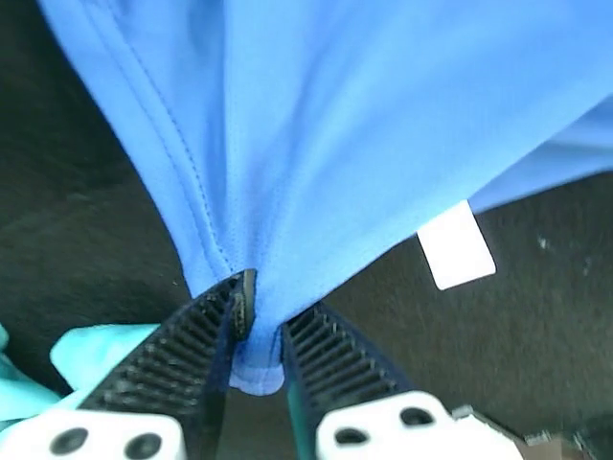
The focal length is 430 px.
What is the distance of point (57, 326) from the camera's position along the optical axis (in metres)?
0.220

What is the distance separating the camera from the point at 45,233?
0.201 metres

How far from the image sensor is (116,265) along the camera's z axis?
0.208 meters

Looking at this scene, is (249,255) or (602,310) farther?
(602,310)

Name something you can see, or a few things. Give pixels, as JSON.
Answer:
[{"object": "white label", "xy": [457, 245]}]

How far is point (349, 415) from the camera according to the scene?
0.257ft

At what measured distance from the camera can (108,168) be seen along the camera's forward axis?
0.632ft

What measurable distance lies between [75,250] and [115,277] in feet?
0.072

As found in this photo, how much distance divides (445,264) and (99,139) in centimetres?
16.8

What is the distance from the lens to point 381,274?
0.211 meters

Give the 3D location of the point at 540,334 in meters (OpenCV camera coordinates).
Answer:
(0.116, 0.053, 0.215)

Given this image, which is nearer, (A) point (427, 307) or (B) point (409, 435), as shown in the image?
(B) point (409, 435)

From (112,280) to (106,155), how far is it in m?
0.061

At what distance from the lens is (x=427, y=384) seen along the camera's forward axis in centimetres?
23.2

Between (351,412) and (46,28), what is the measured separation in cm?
18.5

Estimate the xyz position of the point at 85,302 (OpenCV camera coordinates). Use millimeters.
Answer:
(-109, 36, 215)

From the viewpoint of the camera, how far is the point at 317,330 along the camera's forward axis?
110 mm

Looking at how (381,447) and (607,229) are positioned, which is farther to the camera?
(607,229)
